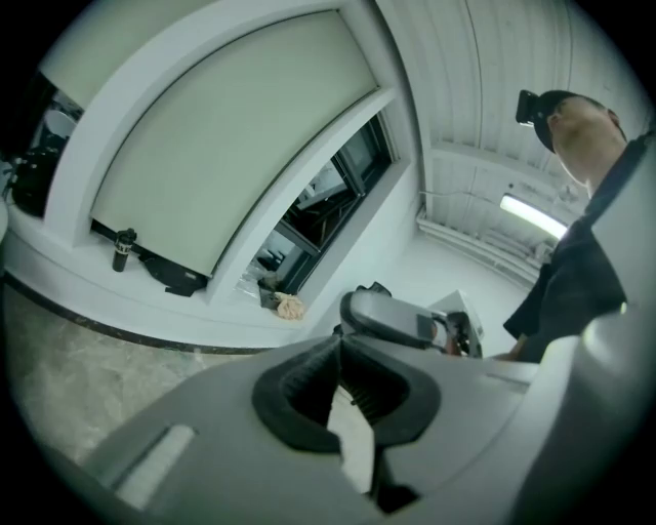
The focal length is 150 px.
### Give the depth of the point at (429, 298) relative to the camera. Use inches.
around 82.9 inches

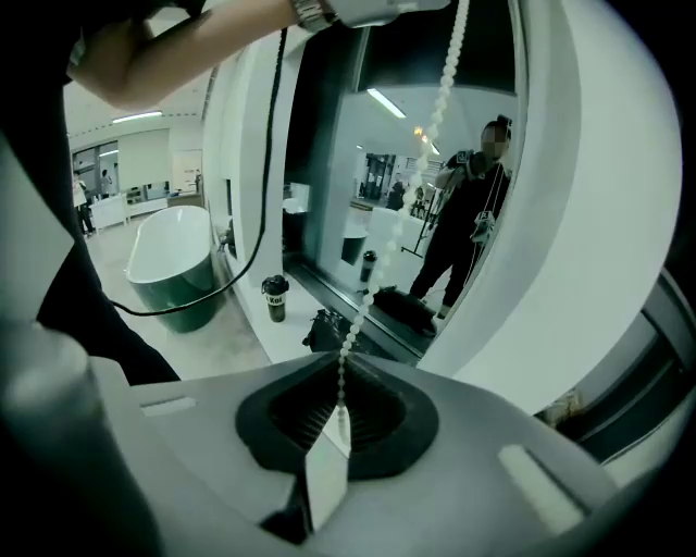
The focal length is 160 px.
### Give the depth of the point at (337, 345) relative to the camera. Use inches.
around 17.7 inches

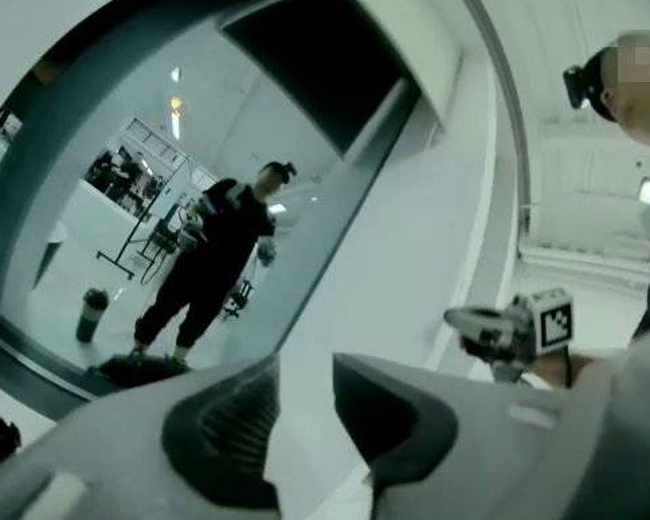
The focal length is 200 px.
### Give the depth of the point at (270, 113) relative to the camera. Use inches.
around 88.1 inches

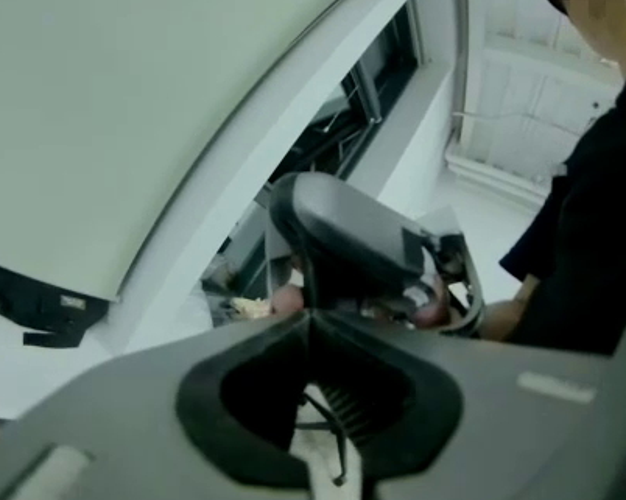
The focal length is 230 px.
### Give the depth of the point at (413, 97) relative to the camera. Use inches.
around 47.1 inches

